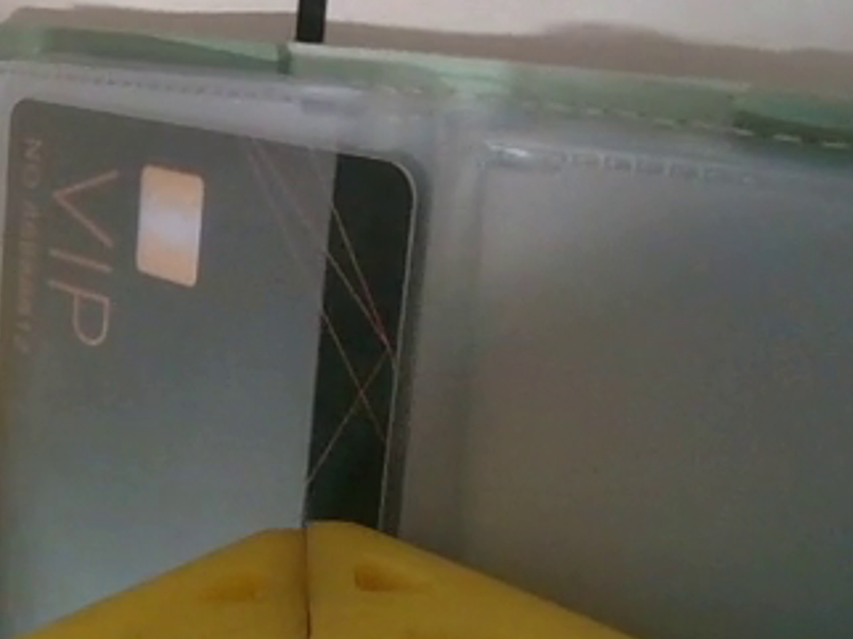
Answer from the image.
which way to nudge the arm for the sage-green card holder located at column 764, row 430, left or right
Right.
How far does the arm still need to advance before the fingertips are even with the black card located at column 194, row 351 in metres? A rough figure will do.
~0.03m.
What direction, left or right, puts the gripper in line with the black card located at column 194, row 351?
Left.
